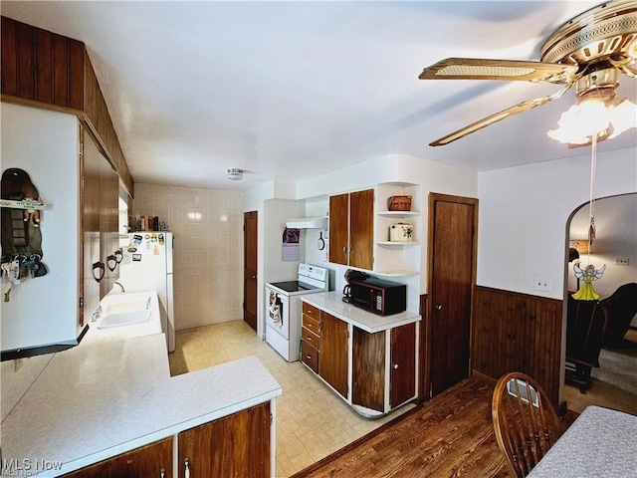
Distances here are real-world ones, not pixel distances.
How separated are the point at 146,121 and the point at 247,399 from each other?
1.68 m

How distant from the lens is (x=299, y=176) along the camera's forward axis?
339cm

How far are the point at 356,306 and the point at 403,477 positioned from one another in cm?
134

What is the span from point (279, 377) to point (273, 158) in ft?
7.78

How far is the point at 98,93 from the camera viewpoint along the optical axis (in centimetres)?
120

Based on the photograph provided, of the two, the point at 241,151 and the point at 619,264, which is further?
the point at 619,264

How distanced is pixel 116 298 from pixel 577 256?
618 cm

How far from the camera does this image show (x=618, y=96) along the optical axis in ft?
4.25

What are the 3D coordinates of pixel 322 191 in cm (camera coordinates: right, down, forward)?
(5, -56, 319)

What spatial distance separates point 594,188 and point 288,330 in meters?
3.28

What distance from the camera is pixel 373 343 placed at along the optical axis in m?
2.36

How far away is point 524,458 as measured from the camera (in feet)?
3.98

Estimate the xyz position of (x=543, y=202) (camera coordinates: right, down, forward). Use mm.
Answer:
(2085, -336, 2490)

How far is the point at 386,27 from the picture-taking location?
2.79 ft

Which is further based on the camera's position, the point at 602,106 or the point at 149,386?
the point at 149,386

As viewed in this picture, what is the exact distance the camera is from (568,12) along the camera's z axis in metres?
0.78

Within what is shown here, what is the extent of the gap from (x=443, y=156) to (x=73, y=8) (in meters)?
2.40

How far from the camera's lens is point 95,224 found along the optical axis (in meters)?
1.12

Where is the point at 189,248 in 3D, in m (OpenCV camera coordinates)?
(-2.08, 0.15, 4.34)

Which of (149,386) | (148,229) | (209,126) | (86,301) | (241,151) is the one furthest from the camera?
(148,229)

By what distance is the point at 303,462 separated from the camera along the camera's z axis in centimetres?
192

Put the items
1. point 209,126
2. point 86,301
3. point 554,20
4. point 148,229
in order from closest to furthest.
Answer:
1. point 554,20
2. point 86,301
3. point 209,126
4. point 148,229

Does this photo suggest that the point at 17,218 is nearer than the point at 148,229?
Yes
